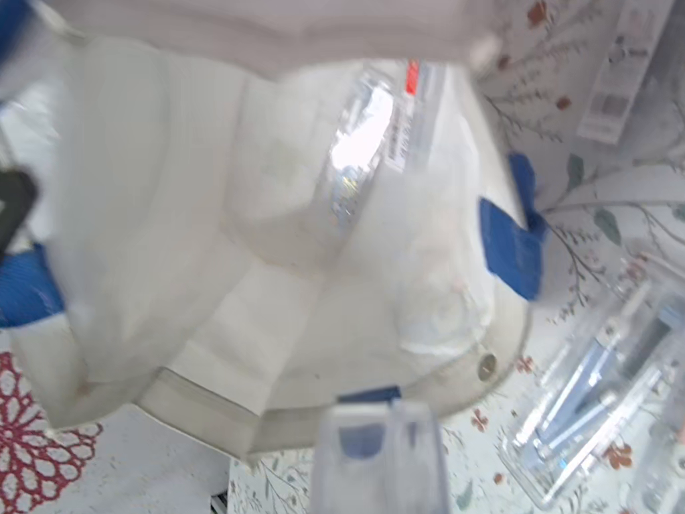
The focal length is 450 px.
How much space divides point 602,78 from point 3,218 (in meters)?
0.32

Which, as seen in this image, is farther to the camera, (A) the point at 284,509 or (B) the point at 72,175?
(A) the point at 284,509

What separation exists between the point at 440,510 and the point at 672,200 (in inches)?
8.62

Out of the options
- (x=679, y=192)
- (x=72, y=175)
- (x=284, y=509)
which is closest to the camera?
(x=679, y=192)

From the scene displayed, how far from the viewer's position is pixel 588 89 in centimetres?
25.9

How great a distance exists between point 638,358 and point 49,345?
32.3 cm

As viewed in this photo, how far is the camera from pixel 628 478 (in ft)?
0.72

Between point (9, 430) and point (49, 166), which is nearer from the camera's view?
point (49, 166)

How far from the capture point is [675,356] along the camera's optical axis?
0.678 ft

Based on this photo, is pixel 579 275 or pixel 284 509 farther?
pixel 284 509

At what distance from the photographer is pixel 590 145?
0.26m

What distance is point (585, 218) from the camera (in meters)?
0.25

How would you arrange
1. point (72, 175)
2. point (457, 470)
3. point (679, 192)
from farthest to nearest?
1. point (457, 470)
2. point (72, 175)
3. point (679, 192)

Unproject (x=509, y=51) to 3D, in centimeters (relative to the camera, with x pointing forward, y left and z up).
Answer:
(31.2, -11.8, 13.3)

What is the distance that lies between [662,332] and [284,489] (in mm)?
465

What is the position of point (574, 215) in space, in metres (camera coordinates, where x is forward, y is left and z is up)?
(0.259, -0.140, 0.023)

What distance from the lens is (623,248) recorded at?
0.766 ft

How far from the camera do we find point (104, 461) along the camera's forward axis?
67.9 centimetres

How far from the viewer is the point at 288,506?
0.53m

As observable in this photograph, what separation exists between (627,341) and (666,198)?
0.236 feet

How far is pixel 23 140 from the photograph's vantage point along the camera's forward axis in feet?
0.78

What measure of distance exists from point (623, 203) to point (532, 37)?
0.13 metres

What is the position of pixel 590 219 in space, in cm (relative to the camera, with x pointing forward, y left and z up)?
(25.1, -14.5, 2.0)
